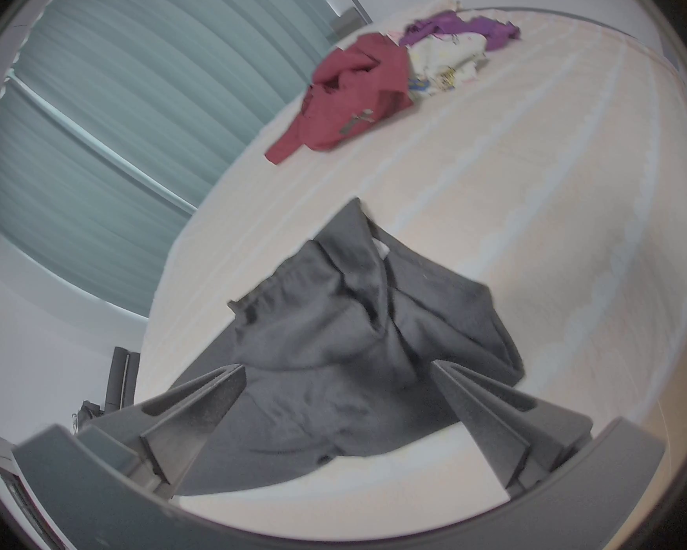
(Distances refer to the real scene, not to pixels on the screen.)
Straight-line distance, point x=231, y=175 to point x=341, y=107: 826 millimetres.
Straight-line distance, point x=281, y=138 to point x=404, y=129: 285 millimetres.
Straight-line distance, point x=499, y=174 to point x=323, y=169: 247 millimetres.
